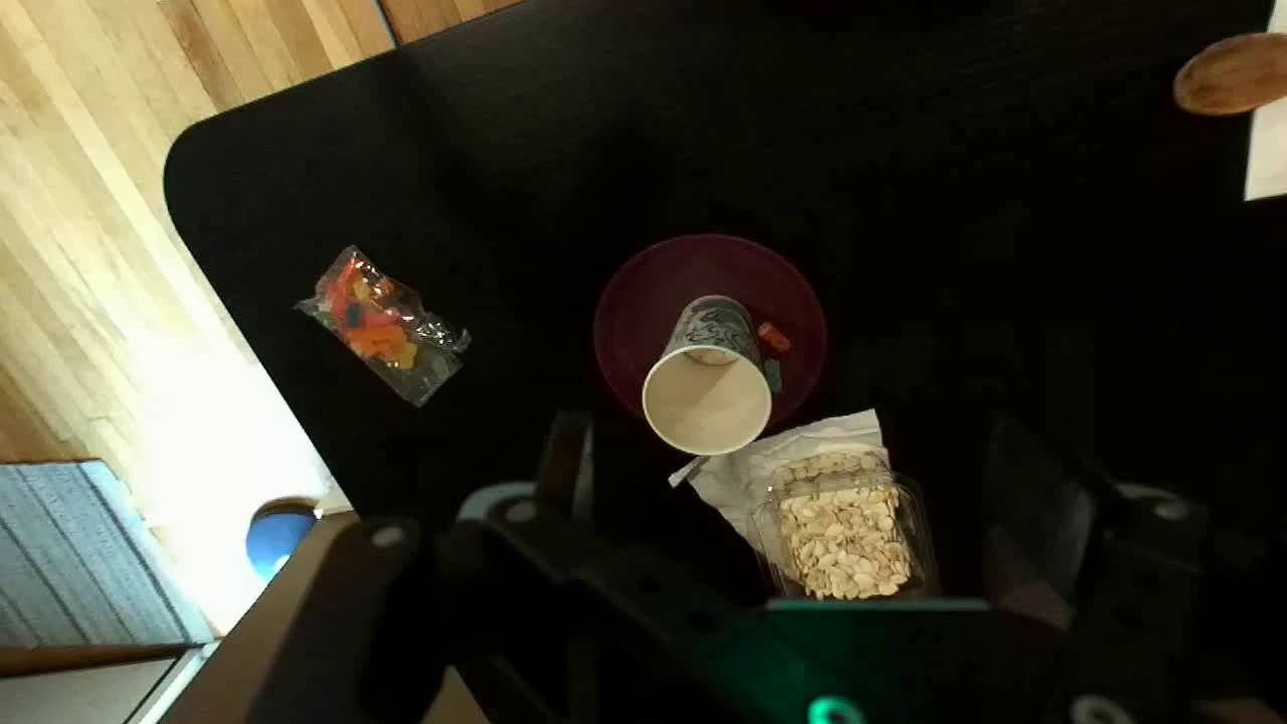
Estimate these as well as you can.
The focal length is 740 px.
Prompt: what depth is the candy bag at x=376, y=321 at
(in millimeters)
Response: About 626 millimeters.

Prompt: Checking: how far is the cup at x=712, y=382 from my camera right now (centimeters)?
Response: It's about 59.1 centimeters away.

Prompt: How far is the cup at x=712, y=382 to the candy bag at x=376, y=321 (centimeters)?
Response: ~28.8 centimeters

